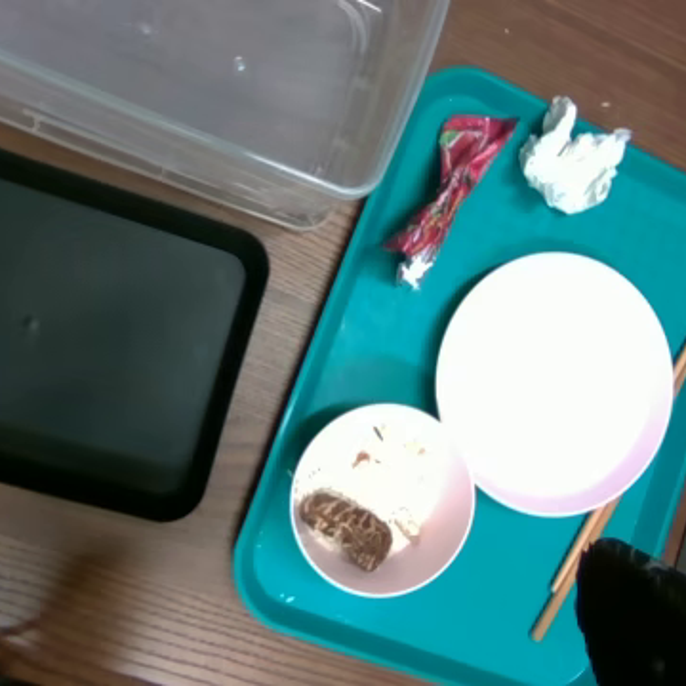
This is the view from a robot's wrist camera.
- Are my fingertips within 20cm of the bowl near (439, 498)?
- No
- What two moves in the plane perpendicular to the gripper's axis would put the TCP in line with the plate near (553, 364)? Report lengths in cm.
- Right: 19.7cm, down: 14.1cm
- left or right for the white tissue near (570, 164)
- Right
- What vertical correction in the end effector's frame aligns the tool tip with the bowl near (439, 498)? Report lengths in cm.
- Down: 20.1cm
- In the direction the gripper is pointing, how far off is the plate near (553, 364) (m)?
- 0.331m
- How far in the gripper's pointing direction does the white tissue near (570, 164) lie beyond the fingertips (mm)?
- 369mm
